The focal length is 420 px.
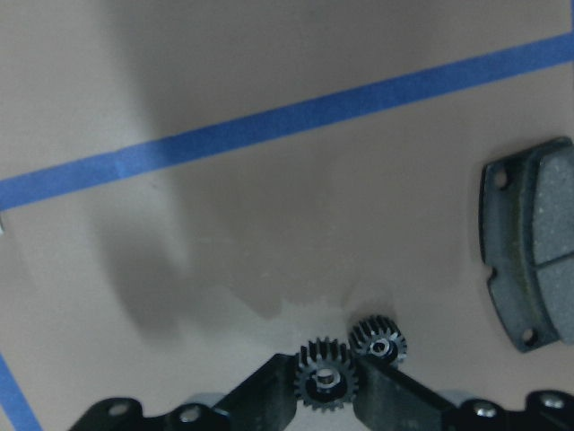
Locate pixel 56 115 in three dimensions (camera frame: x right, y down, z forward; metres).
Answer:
(-0.076, -0.033, 0.135)

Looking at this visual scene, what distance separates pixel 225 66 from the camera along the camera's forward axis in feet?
0.451

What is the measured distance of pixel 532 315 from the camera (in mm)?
176

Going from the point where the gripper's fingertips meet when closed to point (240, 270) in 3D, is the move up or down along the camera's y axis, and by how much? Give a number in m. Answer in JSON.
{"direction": "up", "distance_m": 0.037}

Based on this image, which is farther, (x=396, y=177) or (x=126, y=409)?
(x=396, y=177)

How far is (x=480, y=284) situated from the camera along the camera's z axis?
6.86 inches

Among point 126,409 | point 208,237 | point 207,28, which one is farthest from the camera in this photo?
point 208,237

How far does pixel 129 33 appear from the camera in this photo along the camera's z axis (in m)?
0.131

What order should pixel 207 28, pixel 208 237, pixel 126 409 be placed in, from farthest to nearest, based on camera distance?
pixel 208 237 → pixel 207 28 → pixel 126 409

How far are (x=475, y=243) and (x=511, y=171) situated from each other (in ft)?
0.102

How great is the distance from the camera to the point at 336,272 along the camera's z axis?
0.540 ft

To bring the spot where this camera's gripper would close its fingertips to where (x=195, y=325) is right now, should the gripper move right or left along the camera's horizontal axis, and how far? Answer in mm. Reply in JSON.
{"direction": "left", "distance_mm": 49}

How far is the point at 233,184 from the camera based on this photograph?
14.9 cm

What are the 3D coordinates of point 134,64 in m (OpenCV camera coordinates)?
(-0.050, -0.049, 0.134)

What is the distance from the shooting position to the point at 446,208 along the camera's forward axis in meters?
0.162

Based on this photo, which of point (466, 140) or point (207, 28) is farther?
point (466, 140)

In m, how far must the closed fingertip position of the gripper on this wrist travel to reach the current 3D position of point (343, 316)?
0.022

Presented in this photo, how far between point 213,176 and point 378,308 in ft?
0.281

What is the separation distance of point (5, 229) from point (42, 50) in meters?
0.062

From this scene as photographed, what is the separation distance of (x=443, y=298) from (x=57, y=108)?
0.161 metres

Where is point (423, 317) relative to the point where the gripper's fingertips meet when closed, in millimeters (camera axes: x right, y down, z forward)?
(44, -15, 16)

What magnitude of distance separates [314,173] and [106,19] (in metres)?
0.083

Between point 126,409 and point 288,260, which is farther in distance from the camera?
point 288,260

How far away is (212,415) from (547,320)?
0.482 ft

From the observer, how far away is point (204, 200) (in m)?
0.150

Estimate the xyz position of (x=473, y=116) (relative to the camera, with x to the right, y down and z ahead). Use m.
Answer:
(0.068, -0.037, 0.153)

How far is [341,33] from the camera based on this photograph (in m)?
0.139
